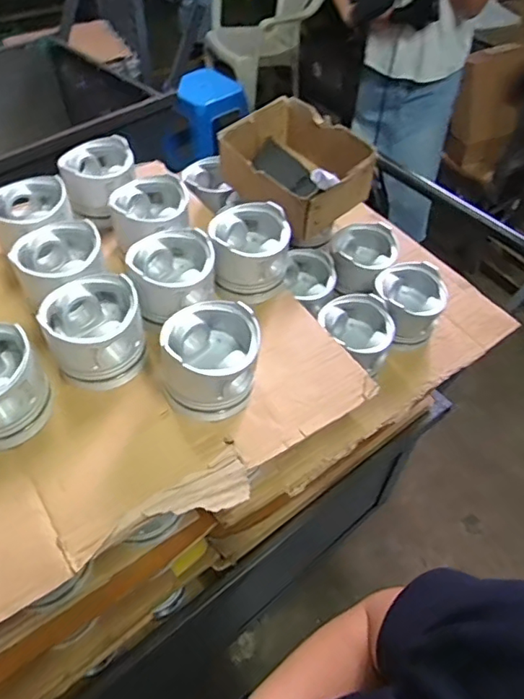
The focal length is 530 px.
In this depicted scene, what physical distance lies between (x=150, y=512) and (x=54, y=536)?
0.090m

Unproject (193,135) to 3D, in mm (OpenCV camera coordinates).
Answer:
(-280, -878, 2192)

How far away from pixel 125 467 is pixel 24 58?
209.7 cm

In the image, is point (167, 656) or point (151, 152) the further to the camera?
point (151, 152)

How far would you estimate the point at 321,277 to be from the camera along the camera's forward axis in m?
0.837

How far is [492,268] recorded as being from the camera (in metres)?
2.075

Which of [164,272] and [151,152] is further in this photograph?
[151,152]

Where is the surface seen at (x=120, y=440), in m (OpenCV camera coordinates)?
(-0.149, 0.096, 0.566)

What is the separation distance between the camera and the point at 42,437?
0.572m

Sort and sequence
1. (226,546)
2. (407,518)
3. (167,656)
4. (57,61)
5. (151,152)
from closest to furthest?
(226,546), (167,656), (407,518), (57,61), (151,152)

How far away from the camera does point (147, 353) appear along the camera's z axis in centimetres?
64.6

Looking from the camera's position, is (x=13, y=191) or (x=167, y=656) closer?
(x=13, y=191)

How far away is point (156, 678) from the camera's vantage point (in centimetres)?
129.6

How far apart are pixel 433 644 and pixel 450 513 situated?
140.1 cm

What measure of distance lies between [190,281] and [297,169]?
371 millimetres

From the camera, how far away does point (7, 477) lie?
54.2 centimetres

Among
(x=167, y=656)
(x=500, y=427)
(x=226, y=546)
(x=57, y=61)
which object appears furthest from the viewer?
(x=57, y=61)

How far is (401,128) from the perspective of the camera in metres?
1.595

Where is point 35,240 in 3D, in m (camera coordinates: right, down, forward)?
(-0.279, -0.135, 0.658)

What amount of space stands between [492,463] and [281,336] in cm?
120.2

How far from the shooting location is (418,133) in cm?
165.1

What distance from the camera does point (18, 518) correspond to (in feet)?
1.683

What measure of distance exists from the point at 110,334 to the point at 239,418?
16.7cm
